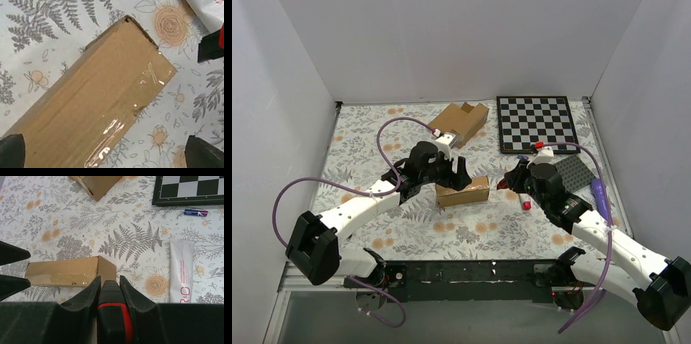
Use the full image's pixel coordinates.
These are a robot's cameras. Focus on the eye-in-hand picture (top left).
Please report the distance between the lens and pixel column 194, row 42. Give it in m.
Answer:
Roughly 0.364 m
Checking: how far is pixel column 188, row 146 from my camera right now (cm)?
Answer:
Roughly 14.4 cm
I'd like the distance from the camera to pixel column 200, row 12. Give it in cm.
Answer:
Roughly 35.4 cm
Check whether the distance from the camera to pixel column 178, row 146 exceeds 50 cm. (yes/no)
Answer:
No
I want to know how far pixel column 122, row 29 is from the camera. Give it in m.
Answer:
Roughly 0.227 m
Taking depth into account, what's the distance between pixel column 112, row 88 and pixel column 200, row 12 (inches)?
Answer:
Roughly 7.2 in
